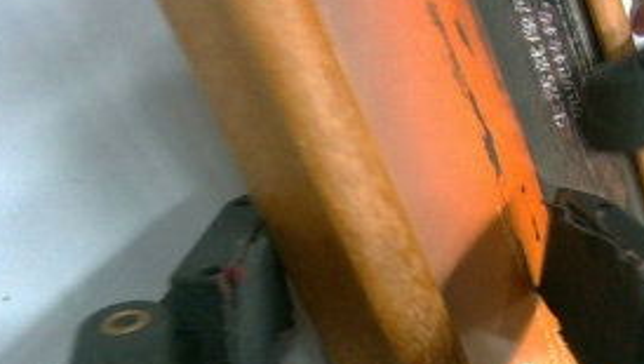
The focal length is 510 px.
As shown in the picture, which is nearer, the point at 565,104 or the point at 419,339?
the point at 419,339

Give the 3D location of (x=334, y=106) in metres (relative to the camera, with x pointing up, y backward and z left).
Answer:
(0.010, -0.066, -0.002)

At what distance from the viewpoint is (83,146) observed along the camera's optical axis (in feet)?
0.353

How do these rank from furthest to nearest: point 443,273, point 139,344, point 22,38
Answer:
1. point 22,38
2. point 443,273
3. point 139,344

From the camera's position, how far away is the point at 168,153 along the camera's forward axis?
11.5cm

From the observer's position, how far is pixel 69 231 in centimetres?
10.0

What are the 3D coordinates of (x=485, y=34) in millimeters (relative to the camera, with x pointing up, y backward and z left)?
(33, -113, -37)

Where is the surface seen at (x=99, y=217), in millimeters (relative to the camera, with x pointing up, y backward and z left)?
(-7, -103, 43)

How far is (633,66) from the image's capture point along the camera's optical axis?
11.2 cm

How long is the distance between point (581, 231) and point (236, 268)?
55 millimetres

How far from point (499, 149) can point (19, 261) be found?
9.6cm

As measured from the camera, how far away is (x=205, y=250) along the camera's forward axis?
74 mm

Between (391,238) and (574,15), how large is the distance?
0.101 metres

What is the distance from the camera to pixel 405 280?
2.67 inches

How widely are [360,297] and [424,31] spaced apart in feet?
0.163

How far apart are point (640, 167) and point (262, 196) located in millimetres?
113

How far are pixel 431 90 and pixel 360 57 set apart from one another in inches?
0.61

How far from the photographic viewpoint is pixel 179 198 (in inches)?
4.38

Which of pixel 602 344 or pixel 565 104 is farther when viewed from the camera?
pixel 565 104

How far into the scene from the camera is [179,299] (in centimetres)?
6.8

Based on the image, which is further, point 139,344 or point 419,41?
point 419,41

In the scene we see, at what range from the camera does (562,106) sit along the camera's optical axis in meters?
0.124

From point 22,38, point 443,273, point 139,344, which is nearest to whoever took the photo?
point 139,344
